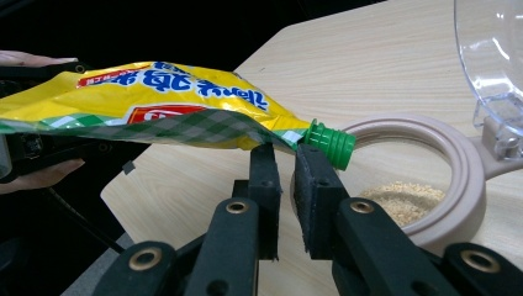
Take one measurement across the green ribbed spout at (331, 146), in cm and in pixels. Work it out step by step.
Physical size ≈ 2.0 cm
Endpoints: (303, 135), (351, 154)
Size in the image = sqrt((351 - 303)^2 + (154 - 135)^2) = 52 px
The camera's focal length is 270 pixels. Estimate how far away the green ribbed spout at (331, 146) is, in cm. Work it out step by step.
Depth = focal length * physical size / size in the image = 270 * 2.0 / 52 = 10.4 cm
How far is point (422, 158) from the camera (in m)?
0.202
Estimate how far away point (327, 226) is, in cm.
7.8
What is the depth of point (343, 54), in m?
0.427
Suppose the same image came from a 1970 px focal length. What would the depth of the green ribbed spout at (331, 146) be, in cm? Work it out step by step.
Depth = focal length * physical size / size in the image = 1970 * 2.0 / 52 = 75.8 cm
